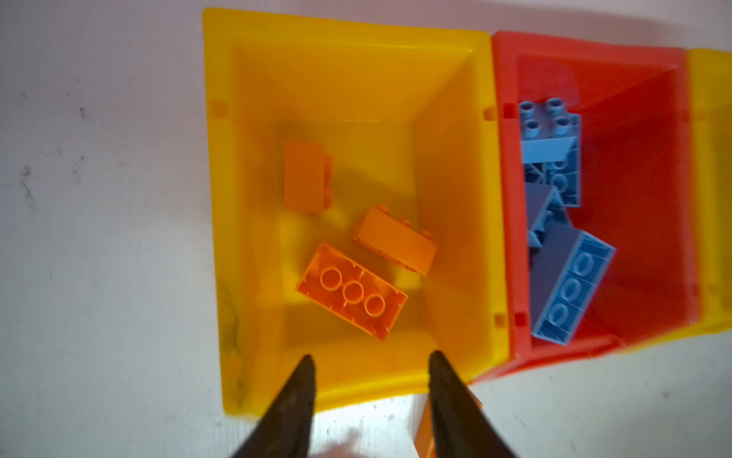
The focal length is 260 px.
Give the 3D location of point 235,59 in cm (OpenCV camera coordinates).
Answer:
(-5.1, -5.9, 9.8)

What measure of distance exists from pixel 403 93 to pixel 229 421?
0.724ft

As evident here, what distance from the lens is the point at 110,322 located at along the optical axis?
0.155 m

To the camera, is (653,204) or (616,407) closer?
(653,204)

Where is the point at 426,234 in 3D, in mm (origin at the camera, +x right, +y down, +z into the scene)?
(36, 6, 159)

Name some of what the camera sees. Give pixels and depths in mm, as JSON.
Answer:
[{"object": "yellow bin", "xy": [344, 35], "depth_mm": 104}]

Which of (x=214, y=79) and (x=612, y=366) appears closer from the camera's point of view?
(x=214, y=79)

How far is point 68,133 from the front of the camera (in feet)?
0.496

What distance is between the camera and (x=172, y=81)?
0.162m

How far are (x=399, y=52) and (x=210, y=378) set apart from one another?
0.207m

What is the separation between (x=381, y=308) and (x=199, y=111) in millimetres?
165

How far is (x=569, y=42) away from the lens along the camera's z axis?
0.125 meters

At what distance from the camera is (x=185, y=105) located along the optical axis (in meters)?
0.163

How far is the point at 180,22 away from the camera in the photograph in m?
0.163

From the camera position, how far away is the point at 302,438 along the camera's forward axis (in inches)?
2.43

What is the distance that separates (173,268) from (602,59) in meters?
0.265

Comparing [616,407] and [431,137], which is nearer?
[431,137]

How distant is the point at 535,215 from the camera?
15.5 centimetres
